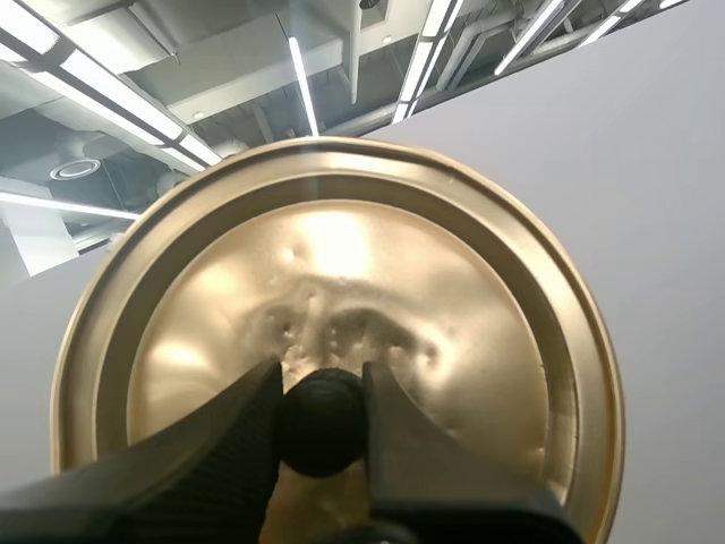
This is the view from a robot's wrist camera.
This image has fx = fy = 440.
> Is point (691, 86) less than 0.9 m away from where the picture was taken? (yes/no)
Yes
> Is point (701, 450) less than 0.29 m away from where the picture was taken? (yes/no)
No
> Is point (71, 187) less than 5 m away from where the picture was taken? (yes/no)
Yes
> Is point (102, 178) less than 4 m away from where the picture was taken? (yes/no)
Yes
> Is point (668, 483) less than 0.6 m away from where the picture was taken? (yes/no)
Yes
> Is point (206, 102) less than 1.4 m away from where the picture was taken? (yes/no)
No
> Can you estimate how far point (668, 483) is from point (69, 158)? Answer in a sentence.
It comes to 3.12 m.
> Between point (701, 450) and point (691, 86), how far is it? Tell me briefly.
Somewhere around 0.36 m.
